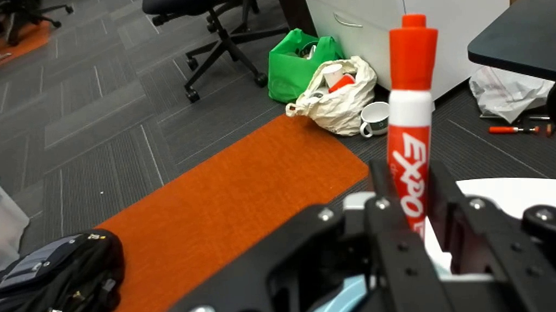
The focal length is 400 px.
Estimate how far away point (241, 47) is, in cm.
223.3
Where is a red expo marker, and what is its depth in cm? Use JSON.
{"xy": [411, 125], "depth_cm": 14.9}
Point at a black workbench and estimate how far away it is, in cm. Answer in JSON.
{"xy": [530, 44], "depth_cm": 48.3}
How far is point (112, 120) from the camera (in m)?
2.054
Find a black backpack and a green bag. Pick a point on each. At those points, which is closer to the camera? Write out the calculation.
Black backpack: pixel (69, 283), depth ≈ 111.4 cm
Green bag: pixel (285, 74), depth ≈ 165.0 cm
Compare the depths: 111.4 < 165.0
Closer to the camera: black backpack
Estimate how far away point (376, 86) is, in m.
1.626
